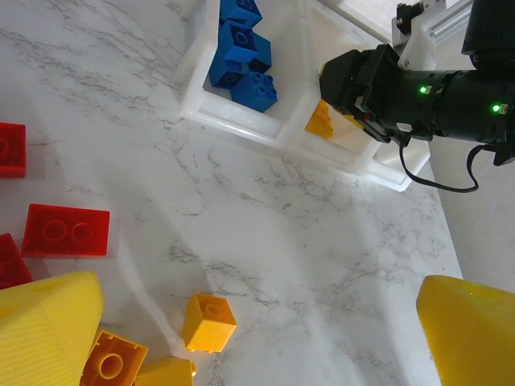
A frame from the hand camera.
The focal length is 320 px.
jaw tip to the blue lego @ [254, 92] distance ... 0.268 m
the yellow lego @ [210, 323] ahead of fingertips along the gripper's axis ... 0.088 m
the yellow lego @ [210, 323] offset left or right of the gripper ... Left: 0.037 m
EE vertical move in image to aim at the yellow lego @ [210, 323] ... Down
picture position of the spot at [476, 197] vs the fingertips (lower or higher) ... Higher
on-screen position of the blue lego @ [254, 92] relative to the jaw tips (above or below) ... Above
